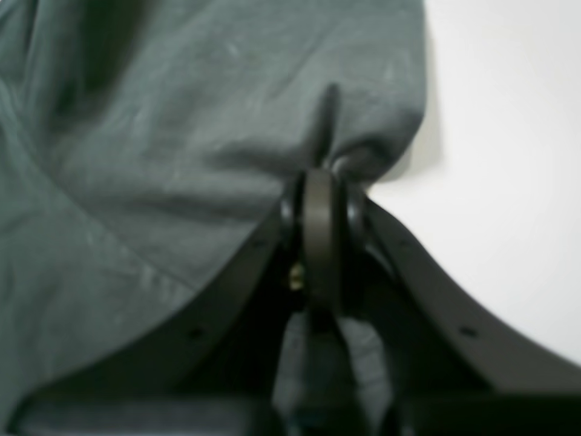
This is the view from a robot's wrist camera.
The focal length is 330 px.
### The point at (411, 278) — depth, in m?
Measured from the camera, the point at (411, 278) is 0.068 m away.

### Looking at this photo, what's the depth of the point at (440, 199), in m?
In this image, the depth of the point at (440, 199) is roughly 0.113 m.

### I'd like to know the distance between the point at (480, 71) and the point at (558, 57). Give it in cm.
The distance separating the point at (480, 71) and the point at (558, 57) is roughly 2.8 cm.

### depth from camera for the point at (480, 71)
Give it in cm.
The depth of the point at (480, 71) is 11.1 cm.

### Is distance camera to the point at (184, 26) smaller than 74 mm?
No

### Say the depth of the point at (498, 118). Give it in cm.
The distance between the lens and the point at (498, 118) is 11.0 cm.

